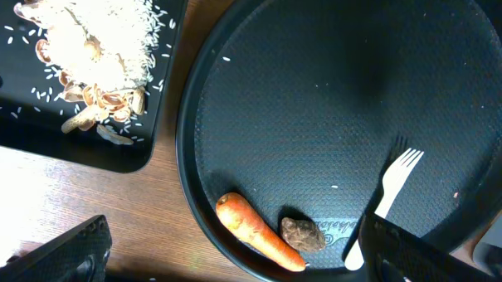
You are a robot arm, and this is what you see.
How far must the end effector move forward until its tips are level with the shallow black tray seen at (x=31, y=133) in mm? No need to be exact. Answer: The approach depth from the fingertips to the shallow black tray seen at (x=31, y=133) is about 145 mm.
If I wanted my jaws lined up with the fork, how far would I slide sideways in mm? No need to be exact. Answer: Laterally, the fork lies away from the gripper tips by 178 mm to the right.
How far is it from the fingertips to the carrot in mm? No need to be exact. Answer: The Euclidean distance from the gripper fingertips to the carrot is 169 mm.
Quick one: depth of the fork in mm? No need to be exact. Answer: The estimated depth of the fork from the camera is 293 mm.
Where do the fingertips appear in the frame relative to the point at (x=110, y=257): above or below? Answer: The fingertips appear above the point at (x=110, y=257) in the frame.
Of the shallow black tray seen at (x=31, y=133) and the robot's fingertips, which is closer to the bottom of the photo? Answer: The robot's fingertips are nearer the bottom of the photo than the shallow black tray seen at (x=31, y=133).
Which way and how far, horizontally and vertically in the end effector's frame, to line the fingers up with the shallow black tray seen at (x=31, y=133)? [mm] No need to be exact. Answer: The in-plane displacement from the gripper axis to the shallow black tray seen at (x=31, y=133) amounts to 186 mm to the left and 34 mm down.
